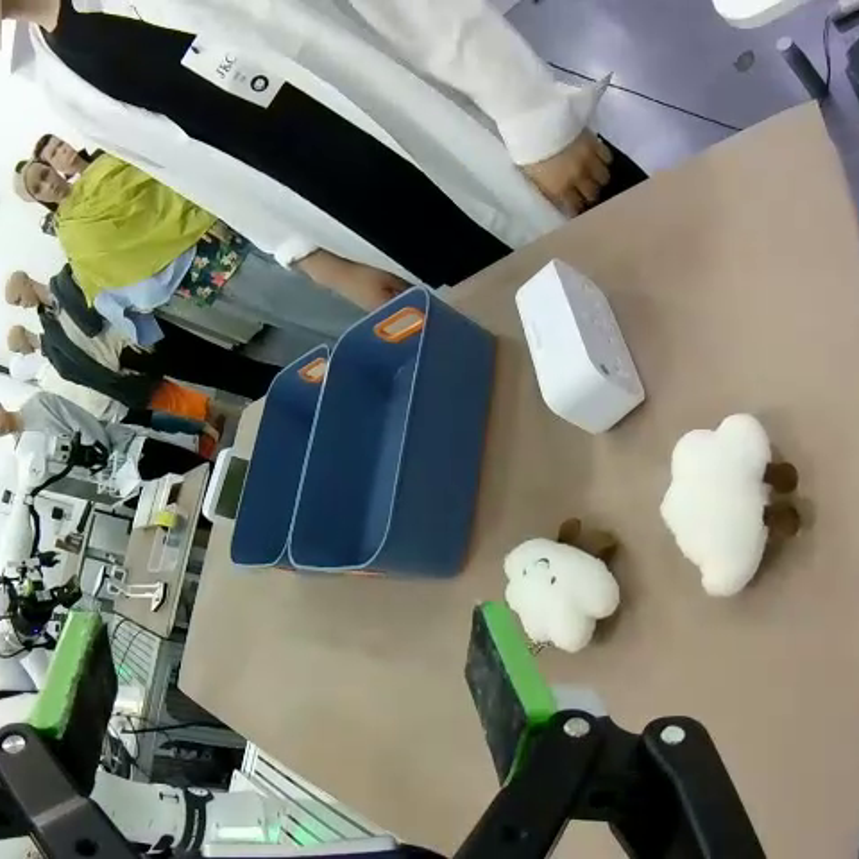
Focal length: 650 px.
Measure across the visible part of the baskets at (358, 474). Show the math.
Actual size ~ 29.7 cm
Endpoints: (345, 572), (381, 308)
Size in the image = sqrt((381 - 345)**2 + (572 - 308)**2) = 266 px
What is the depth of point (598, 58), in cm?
207.9
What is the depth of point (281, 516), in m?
0.906
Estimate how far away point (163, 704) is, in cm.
197.8
